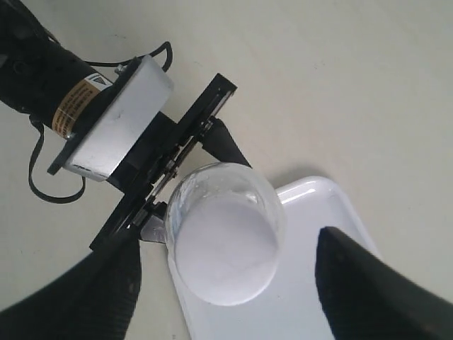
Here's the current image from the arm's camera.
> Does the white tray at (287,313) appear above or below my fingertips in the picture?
below
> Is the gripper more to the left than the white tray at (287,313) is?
yes
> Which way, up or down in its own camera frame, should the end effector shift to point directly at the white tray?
down
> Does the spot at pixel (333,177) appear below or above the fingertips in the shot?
above
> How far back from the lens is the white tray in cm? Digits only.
33.2
